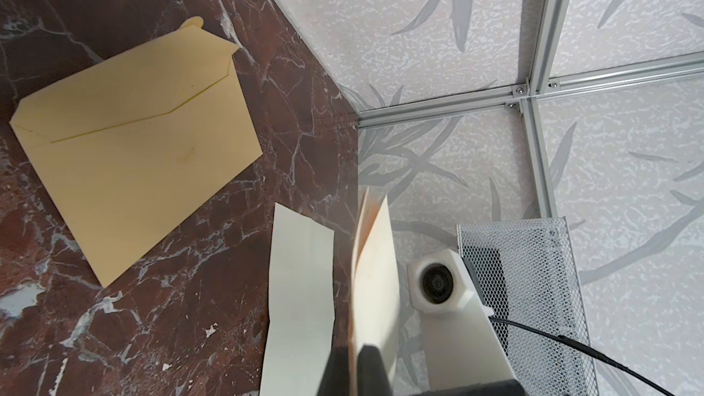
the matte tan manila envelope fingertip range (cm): 25.7
